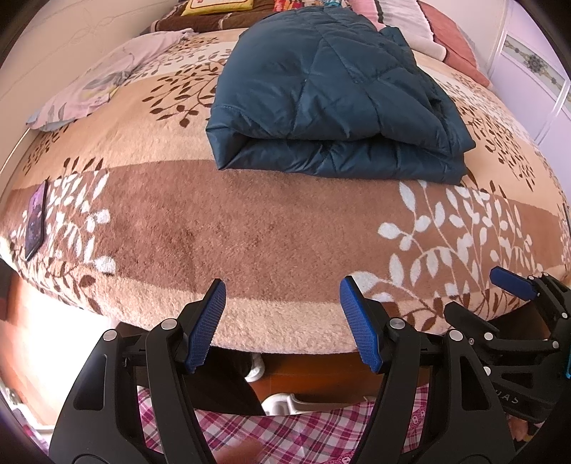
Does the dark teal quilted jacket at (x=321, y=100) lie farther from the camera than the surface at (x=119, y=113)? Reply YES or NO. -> NO
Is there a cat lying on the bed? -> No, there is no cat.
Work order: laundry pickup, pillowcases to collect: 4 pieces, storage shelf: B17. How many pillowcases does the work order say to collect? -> 4 pieces
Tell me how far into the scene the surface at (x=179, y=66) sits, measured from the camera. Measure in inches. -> 14.7 inches
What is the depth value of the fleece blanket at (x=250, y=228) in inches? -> 7.0 inches
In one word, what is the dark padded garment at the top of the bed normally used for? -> Warmth
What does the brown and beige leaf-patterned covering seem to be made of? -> Soft, fleecy fabric
